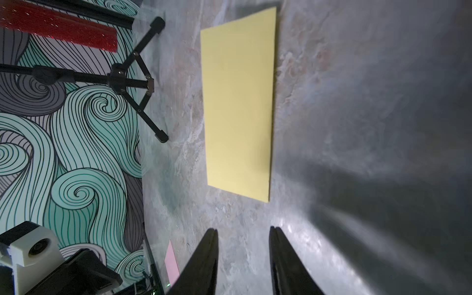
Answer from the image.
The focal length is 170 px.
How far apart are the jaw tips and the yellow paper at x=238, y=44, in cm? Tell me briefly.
The yellow paper at x=238, y=44 lies roughly 12.2 centimeters from the fingertips.
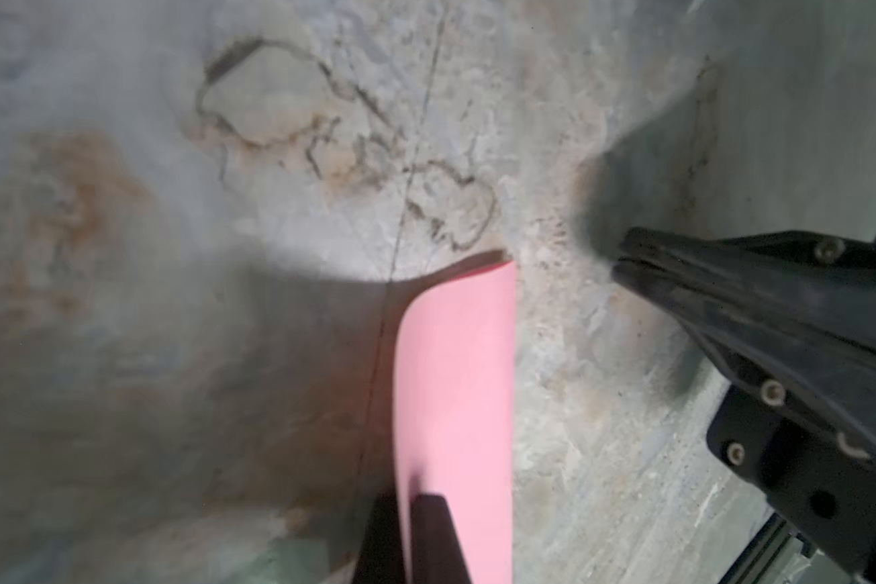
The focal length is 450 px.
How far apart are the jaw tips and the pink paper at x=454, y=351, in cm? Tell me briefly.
The pink paper at x=454, y=351 lies roughly 3.4 centimeters from the fingertips.
